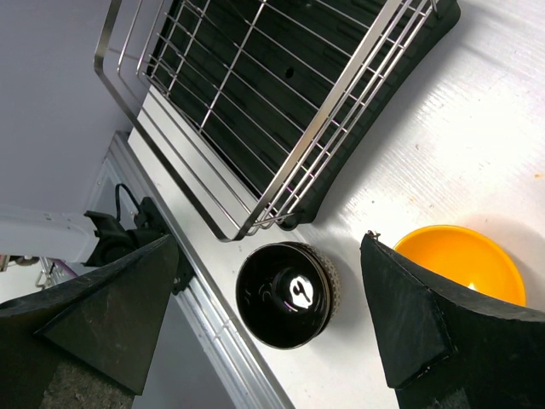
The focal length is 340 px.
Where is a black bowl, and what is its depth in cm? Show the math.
Location: (288, 285)
Opposite edges: (256, 336), (314, 249)
Apparent size = sqrt((314 - 256)^2 + (336 - 249)^2) = 105 px
Physical size ≈ 11.9 cm
Distance = focal length * physical size / apparent size = 340 * 11.9 / 105 = 38.5 cm
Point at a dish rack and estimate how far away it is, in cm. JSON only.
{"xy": [278, 84], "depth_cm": 43.5}
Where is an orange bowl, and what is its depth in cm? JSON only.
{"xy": [455, 251], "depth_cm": 30.5}
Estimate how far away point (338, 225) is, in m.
0.411
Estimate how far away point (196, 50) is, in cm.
51.9
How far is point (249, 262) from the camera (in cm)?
38.8
